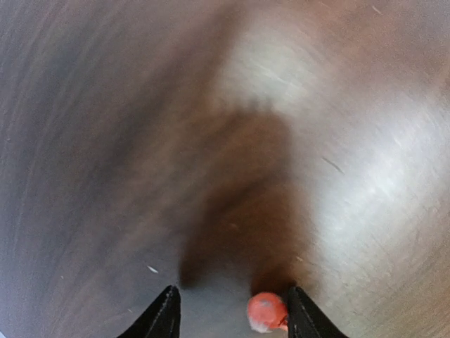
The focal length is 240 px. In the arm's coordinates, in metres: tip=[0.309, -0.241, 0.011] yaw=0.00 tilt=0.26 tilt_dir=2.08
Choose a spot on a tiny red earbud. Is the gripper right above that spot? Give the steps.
Tiny red earbud: pixel (266, 311)
Spot straight below the gripper: (234, 295)
Error right in the picture ≈ 0.015 m
Error up in the picture ≈ -0.003 m
Picture right, in the arm's axes = (cos(yaw), sin(yaw)) = (cos(0.00), sin(0.00)) = (1.000, 0.000)
Picture up, in the arm's axes = (-sin(yaw), cos(yaw)) = (0.000, 1.000)
Move = error right · picture right + error up · picture up = 0.015 · (1.000, 0.000) + (-0.003) · (0.000, 1.000) = (0.015, -0.003) m
New position = tip + move = (0.309, -0.241) + (0.015, -0.003) = (0.324, -0.244) m
Distance to move = √(0.015² + (-0.003)²) = 0.015 m
Lined up (within 0.02 m)? 0.015 < 0.02, so yes
